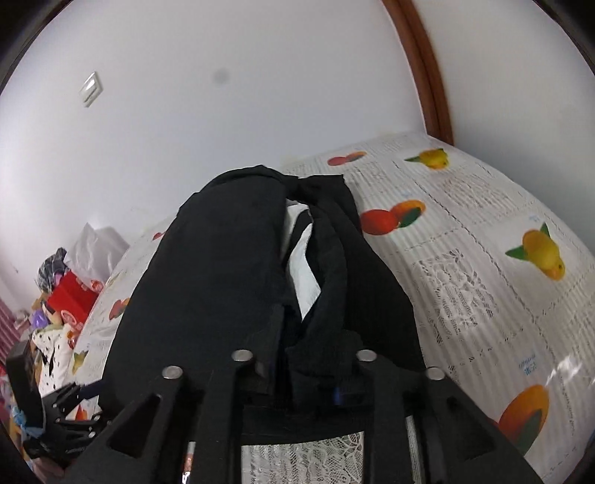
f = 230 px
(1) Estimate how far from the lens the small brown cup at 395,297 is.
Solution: I can't answer that: there isn't a small brown cup in the photo.
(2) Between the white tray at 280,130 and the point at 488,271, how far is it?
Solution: I'd need a view that shows the white tray, and this one doesn't.
